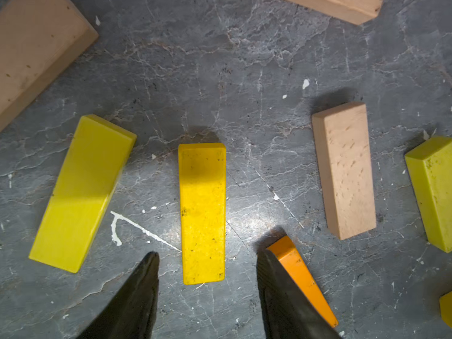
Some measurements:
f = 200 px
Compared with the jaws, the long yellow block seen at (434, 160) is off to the right.
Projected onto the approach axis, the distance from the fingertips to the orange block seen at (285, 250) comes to 37 millimetres.
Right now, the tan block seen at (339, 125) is 110 millimetres from the gripper tips.
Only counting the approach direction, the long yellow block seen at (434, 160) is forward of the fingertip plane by 63 millimetres.
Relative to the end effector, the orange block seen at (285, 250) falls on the right.
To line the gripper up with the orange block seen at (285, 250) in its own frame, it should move 55 millimetres right and 38 millimetres down.
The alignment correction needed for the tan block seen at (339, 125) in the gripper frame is 83 millimetres right and 43 millimetres up.
